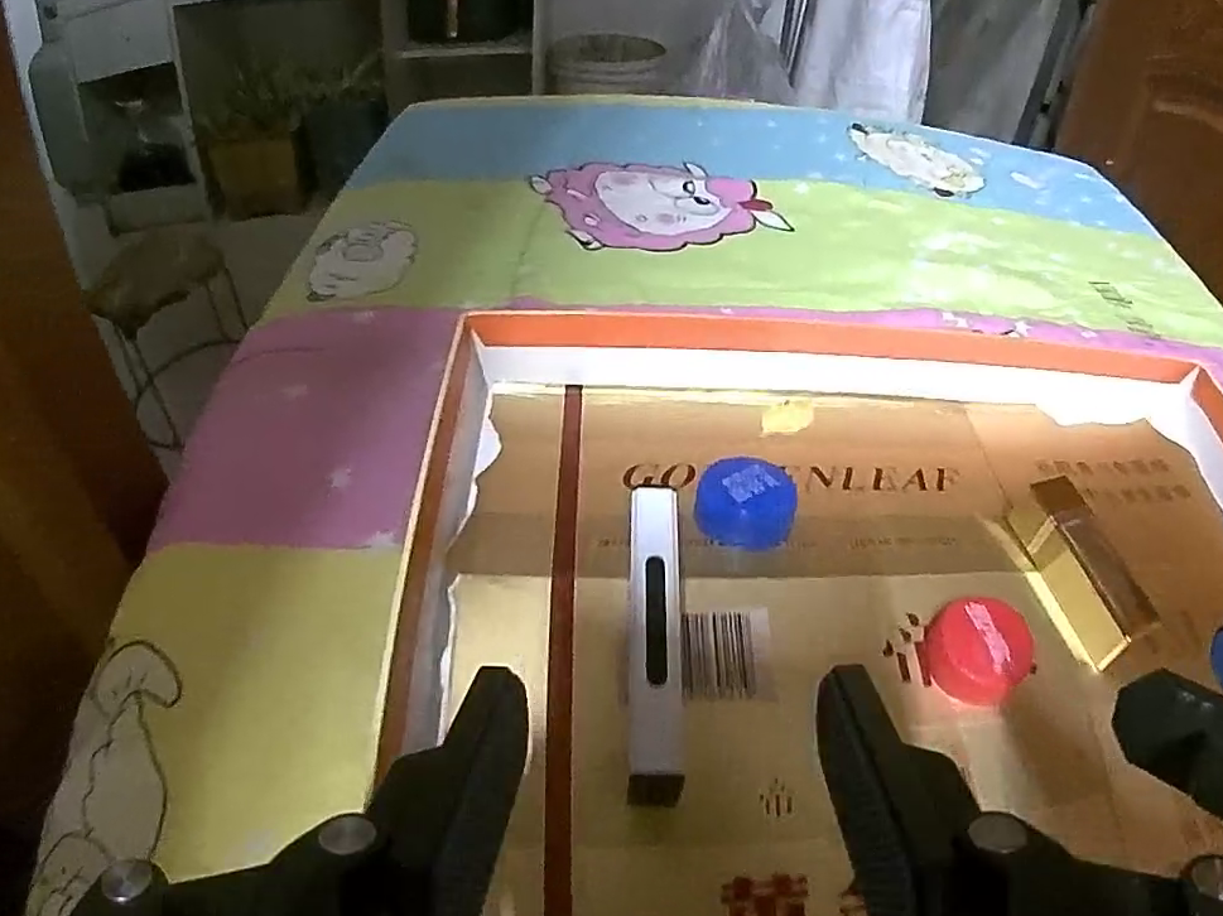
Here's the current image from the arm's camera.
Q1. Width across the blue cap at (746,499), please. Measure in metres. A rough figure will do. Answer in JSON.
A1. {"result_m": 0.03}

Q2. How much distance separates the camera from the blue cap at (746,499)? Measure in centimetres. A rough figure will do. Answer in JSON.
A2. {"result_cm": 22}

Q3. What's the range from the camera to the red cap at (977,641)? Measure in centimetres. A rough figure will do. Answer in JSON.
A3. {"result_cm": 19}

